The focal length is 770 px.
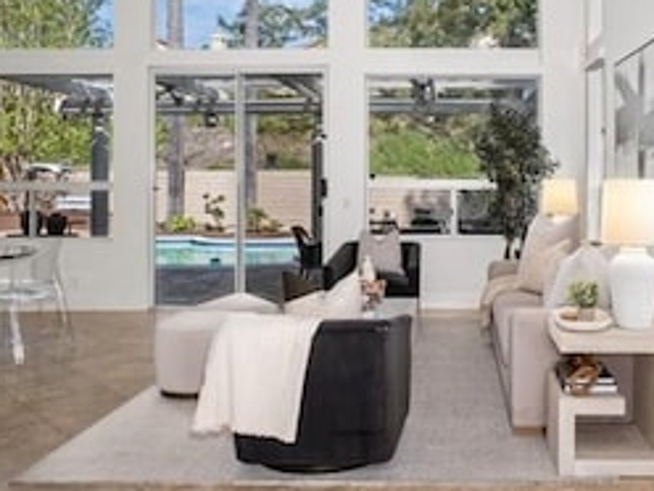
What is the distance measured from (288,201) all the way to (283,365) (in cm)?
423

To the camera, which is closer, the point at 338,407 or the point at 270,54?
the point at 338,407

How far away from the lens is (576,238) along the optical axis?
5.75 m

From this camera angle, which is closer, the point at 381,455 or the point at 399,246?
the point at 381,455

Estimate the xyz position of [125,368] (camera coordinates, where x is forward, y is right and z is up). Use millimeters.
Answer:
(5525, -1268, -781)

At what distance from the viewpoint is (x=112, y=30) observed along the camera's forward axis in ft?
24.7

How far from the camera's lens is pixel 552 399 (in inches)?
137

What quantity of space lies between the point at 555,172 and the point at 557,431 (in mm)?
3882

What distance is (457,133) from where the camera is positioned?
23.4 feet

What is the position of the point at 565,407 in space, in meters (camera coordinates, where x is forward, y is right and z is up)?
(3.27, 1.05, -0.70)

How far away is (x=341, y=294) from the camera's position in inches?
148

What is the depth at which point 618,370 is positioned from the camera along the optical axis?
377 cm

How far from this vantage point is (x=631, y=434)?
11.6 feet

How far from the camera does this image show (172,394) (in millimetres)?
4697

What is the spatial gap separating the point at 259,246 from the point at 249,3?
2315 millimetres

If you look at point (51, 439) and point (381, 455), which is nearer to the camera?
point (381, 455)

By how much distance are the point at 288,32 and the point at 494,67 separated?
1.99 m

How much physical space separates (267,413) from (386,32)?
4.67m

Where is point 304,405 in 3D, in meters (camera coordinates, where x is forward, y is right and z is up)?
(3.40, -0.06, -0.66)

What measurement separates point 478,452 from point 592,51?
4.29m

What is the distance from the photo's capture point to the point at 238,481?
11.5 ft

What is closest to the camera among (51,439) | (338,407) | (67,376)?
(338,407)

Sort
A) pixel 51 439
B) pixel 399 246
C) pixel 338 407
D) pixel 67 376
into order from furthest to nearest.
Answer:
pixel 399 246
pixel 67 376
pixel 51 439
pixel 338 407
